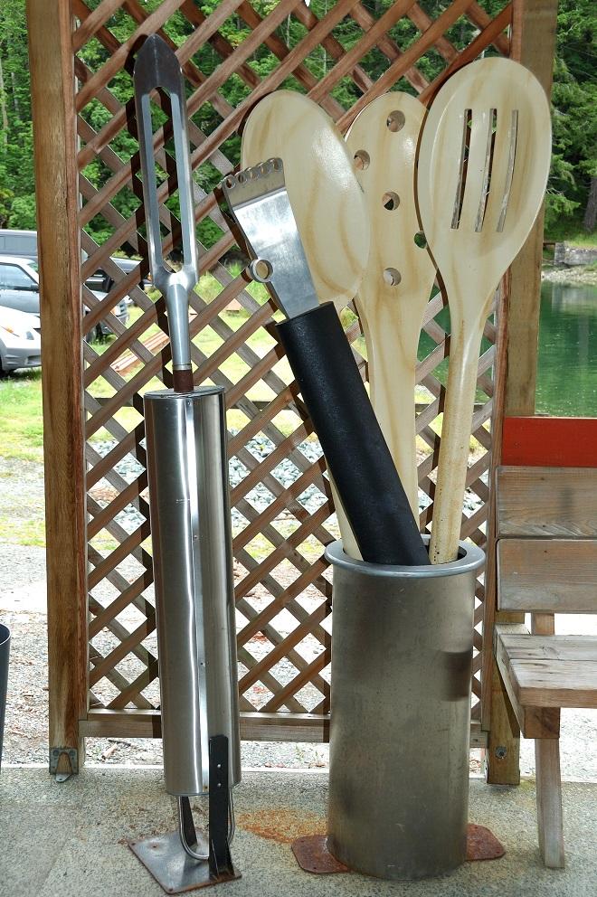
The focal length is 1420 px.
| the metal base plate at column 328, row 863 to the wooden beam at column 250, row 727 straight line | 1.9 ft |
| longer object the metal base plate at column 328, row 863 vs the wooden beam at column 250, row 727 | The wooden beam |
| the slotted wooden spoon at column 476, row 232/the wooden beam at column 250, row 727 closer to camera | The slotted wooden spoon |
